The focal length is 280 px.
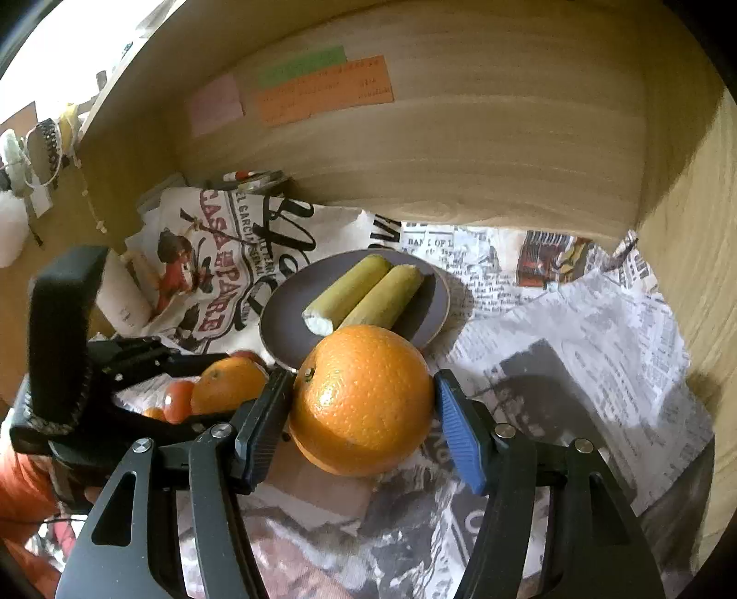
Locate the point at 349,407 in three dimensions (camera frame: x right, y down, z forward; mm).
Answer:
(-4, 35, 92)

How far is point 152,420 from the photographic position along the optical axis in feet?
0.368

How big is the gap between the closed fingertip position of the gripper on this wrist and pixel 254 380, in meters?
0.088

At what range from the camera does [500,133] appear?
0.817ft

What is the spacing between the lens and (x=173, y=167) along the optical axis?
45.1 centimetres

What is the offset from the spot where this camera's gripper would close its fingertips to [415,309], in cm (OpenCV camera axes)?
(5.3, -3.2, 14.8)

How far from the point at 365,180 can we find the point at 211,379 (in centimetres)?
31.3

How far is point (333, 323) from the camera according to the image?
0.253 metres

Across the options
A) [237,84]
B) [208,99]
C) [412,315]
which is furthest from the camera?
[208,99]

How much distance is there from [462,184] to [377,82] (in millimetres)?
163

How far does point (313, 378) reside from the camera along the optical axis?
10.4 centimetres

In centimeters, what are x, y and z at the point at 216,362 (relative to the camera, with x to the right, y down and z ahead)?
(-10.3, 4.1, 18.1)

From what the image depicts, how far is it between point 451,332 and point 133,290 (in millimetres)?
489

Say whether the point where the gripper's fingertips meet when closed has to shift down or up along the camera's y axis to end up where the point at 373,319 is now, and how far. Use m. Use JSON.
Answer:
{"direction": "up", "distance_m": 0.025}

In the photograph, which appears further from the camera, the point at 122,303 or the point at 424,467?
the point at 122,303

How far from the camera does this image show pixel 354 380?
97 millimetres

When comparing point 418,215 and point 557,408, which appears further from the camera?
point 418,215

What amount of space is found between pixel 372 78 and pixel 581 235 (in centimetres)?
32.4

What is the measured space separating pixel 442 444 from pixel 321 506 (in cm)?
9.4

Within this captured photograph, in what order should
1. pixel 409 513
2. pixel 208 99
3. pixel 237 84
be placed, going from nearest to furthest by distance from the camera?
pixel 409 513
pixel 237 84
pixel 208 99

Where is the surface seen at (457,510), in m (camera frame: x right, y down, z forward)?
(0.059, 0.125, 0.134)

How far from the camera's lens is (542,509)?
0.117m

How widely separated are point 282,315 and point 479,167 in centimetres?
28.6

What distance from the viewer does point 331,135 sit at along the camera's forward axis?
0.333 metres

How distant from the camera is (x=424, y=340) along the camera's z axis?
233 mm

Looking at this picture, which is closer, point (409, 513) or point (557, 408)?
point (409, 513)

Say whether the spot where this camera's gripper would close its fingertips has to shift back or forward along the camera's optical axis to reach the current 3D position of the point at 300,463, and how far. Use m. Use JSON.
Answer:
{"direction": "forward", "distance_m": 0.051}
